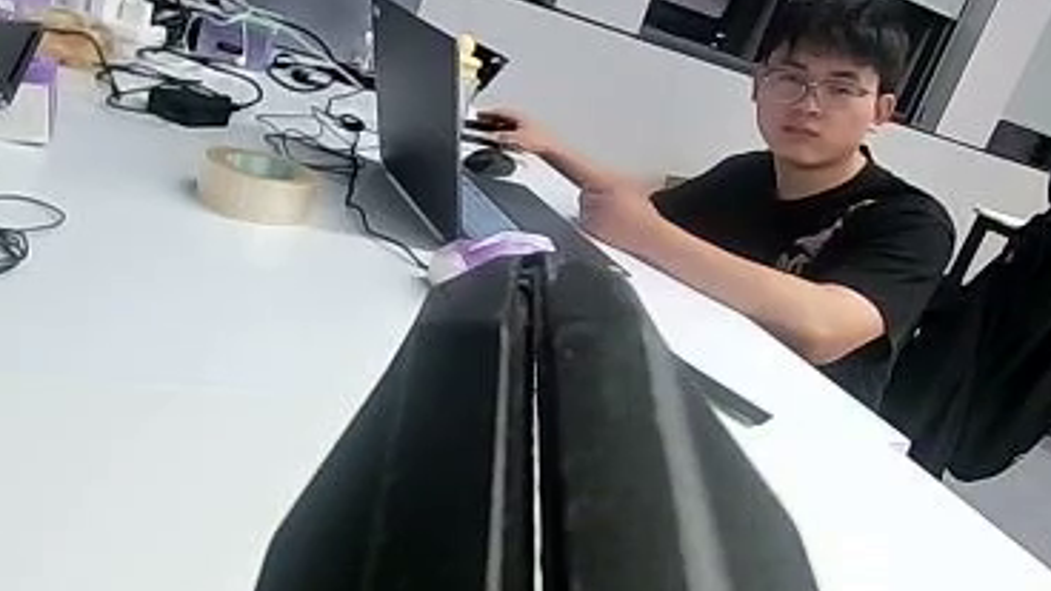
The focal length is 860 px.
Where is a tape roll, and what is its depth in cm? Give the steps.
Position in the image: (258, 187)
Endpoints: (198, 177), (317, 196)
Apparent size = √((317 - 198)² + (196 - 177)²) = 121 px
True size ≈ 11.2 cm
Depth = focal length × true size / apparent size = 860 × 11.2 / 121 = 79.6 cm
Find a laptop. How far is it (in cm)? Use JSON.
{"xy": [455, 201], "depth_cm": 90.2}
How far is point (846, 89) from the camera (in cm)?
113.6
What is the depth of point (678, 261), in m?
1.076
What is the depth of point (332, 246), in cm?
83.0
